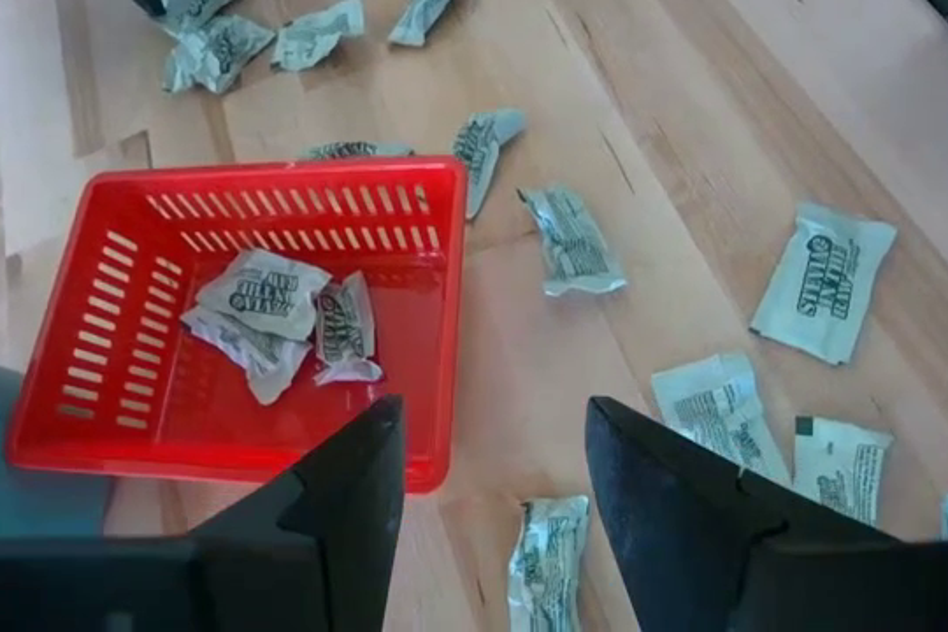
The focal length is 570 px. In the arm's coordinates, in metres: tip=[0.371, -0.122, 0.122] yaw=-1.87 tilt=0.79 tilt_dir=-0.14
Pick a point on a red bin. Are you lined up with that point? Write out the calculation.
Red bin: pixel (72, 367)
Going straight down, the gripper lands at: (523, 496)
Offset right in the picture ≈ -0.161 m
Offset up in the picture ≈ 0.043 m
Picture right, in the arm's axes = (cos(yaw), sin(yaw)) = (cos(-1.87), sin(-1.87)) = (-0.295, -0.956)
Picture up, in the arm's axes = (-sin(yaw), cos(yaw)) = (0.956, -0.295)
Move = offset right · picture right + offset up · picture up = -0.161 · (-0.295, -0.956) + 0.043 · (0.956, -0.295) = (0.089, 0.141) m
Goal = tip + move = (0.371, -0.122) + (0.089, 0.141) = (0.460, 0.019) m
Distance to move = √(0.089² + 0.141²) = 0.167 m
Lined up (within 0.02 m)? 0.167 ≥ 0.02, so no
